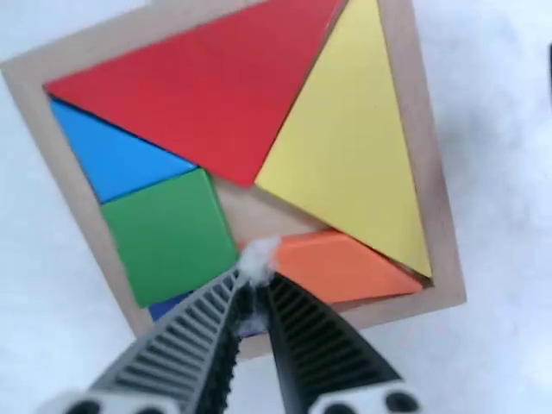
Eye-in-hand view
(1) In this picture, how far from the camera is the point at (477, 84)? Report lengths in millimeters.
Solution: around 123 mm
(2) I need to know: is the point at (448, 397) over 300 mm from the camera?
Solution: no
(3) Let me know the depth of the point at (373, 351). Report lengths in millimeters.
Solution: around 90 mm
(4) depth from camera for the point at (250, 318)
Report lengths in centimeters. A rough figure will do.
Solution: around 12 cm
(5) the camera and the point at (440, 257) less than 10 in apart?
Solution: yes
